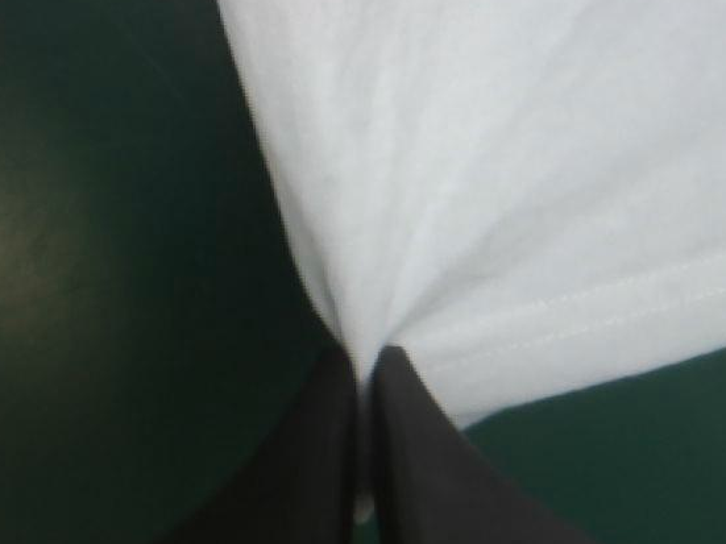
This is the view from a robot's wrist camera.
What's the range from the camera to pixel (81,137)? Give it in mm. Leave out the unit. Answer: 147
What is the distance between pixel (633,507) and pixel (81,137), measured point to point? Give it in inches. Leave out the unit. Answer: 6.9
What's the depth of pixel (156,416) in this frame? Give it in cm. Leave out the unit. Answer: 16.8
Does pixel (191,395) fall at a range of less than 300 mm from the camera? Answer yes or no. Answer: yes
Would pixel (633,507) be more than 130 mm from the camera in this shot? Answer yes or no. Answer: yes
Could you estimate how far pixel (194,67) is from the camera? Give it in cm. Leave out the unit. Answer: 14.6
